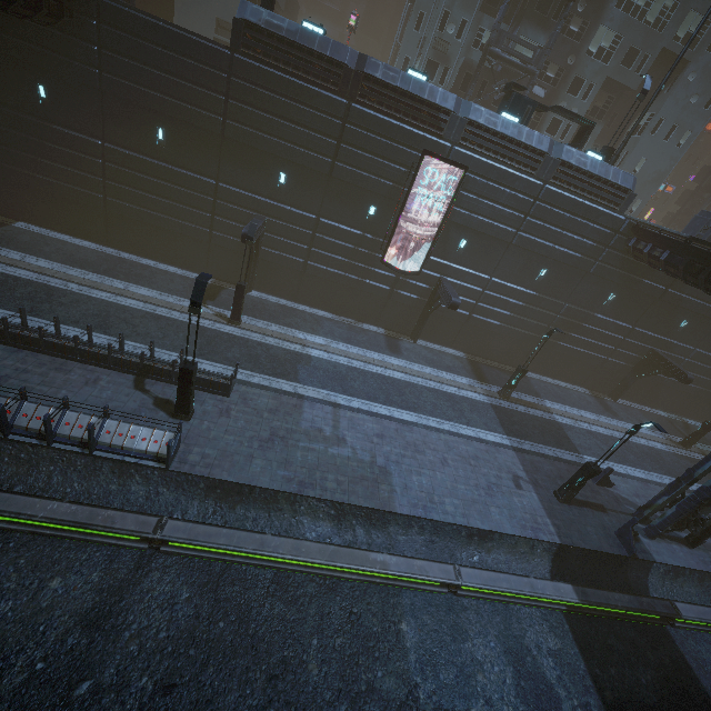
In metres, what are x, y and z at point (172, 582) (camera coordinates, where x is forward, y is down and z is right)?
(10.23, 6.54, -5.26)

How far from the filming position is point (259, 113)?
1853cm

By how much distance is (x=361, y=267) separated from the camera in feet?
75.9

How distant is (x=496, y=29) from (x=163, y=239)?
2751 cm

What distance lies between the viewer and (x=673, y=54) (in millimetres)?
29016

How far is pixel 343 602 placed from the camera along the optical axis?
37.0 feet

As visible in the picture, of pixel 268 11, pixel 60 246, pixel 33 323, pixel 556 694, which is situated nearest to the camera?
pixel 556 694

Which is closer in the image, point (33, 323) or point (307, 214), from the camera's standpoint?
point (33, 323)

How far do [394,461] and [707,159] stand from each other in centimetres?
8947

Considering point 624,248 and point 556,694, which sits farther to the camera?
point 624,248

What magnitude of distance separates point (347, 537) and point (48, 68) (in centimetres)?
2568

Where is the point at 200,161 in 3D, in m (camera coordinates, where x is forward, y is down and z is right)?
(19.84, -10.82, -8.65)

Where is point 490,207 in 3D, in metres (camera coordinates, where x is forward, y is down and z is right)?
(21.28, -8.88, 8.08)

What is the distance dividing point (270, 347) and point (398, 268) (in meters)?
9.16

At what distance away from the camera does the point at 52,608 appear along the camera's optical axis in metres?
8.98

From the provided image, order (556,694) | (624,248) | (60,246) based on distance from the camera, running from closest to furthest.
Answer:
(556,694), (60,246), (624,248)

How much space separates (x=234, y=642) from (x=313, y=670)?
7.46 ft

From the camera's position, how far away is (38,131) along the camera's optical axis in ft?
61.5

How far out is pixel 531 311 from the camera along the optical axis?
25.2 metres

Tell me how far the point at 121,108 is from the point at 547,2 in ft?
98.5

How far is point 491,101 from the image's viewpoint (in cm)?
2892

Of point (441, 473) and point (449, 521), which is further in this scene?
point (441, 473)

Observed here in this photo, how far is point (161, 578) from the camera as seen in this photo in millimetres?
10227
